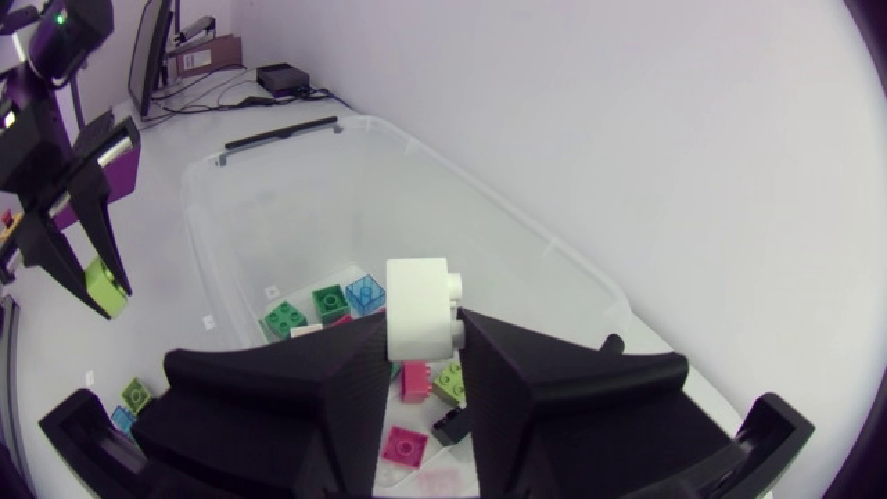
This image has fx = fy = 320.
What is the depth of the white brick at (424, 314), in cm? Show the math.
Real size ≈ 3.4 cm
Opposite edges: (423, 258), (426, 361)
Size in the image = √((426 − 423)² + (361 − 258)²) = 103 px
Distance from the camera = focal length × real size ÷ size in the image = 320 × 3.4 ÷ 103 = 10.6 cm
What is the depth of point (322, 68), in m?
0.836
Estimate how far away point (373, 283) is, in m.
0.331
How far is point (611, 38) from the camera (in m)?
0.303
